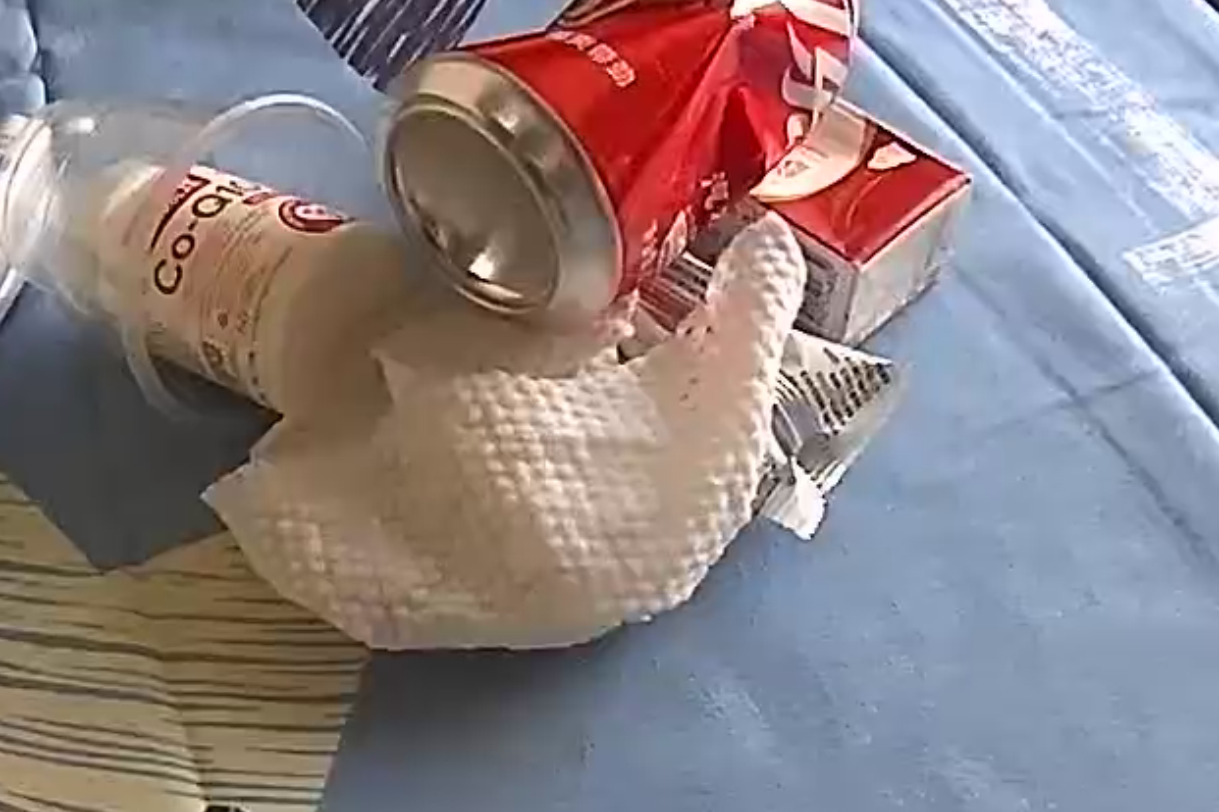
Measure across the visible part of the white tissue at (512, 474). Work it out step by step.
Actual size ≈ 10.9 cm
Edge pixels: (241, 548), (770, 404)
Apparent size = sqrt((770 - 241)^2 + (548 - 404)^2) = 548 px
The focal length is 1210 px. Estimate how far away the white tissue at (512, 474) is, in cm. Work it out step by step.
Distance = focal length * actual size / apparent size = 1210 * 10.9 / 548 = 24.1 cm
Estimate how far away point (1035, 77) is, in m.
0.393
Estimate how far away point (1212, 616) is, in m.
0.276
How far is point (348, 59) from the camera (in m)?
0.355
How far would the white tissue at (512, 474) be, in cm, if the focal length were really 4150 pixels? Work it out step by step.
Distance = focal length * actual size / apparent size = 4150 * 10.9 / 548 = 82.5 cm
